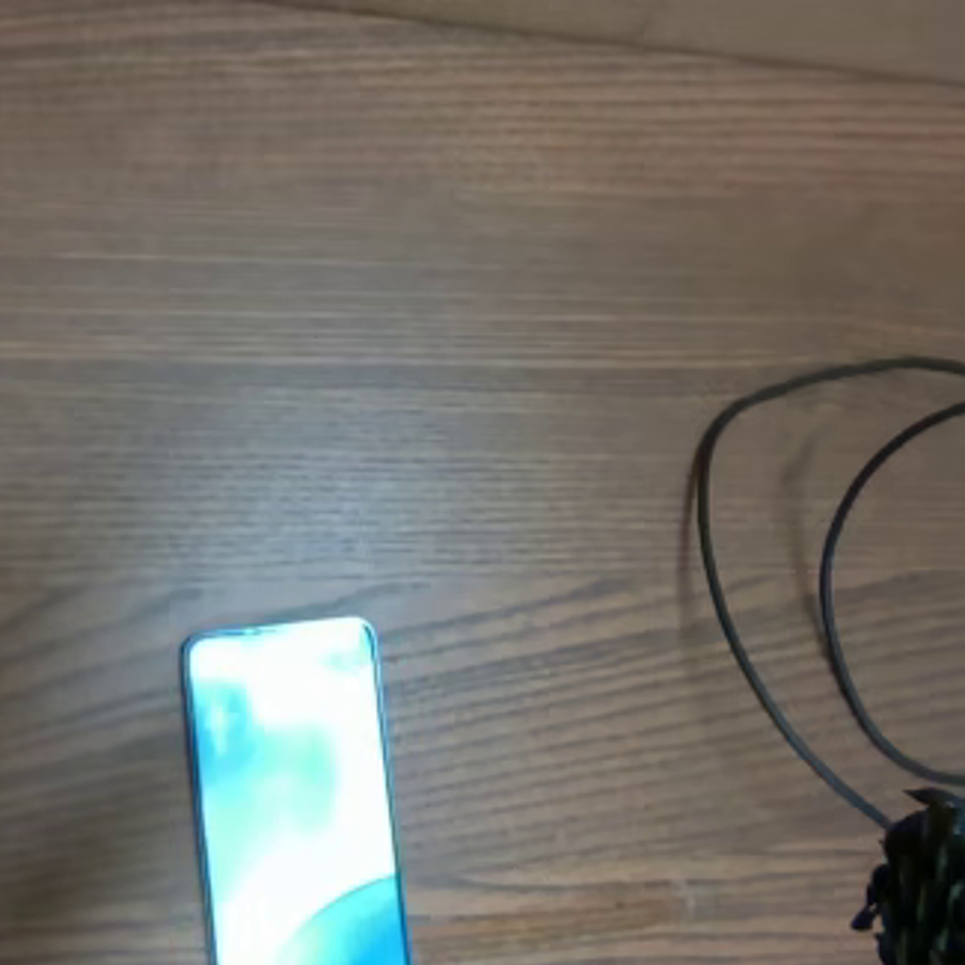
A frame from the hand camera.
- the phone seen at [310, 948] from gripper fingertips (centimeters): 29.6
